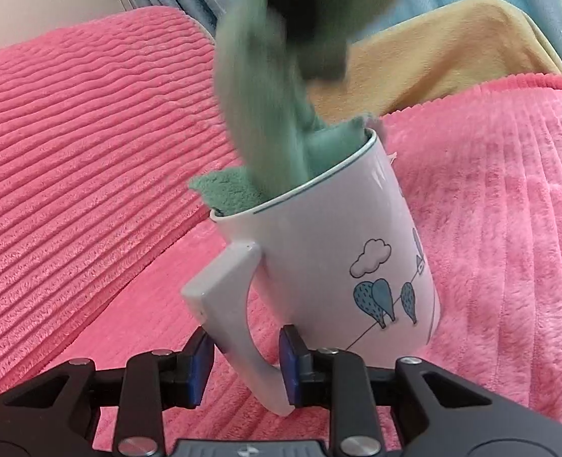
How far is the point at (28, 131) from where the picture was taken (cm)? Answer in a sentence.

The point at (28, 131) sits about 37.2 centimetres away.

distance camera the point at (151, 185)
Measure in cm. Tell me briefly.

Roughly 47.3 centimetres.

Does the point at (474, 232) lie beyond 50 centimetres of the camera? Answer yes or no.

No.

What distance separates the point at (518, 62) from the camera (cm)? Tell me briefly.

About 49.1 centimetres.

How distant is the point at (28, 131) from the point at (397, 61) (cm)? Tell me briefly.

Just about 57.7 centimetres.

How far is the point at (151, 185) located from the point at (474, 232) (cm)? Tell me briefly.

Around 39.1 centimetres, point to point.

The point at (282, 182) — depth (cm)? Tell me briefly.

Approximately 13.9 centimetres.

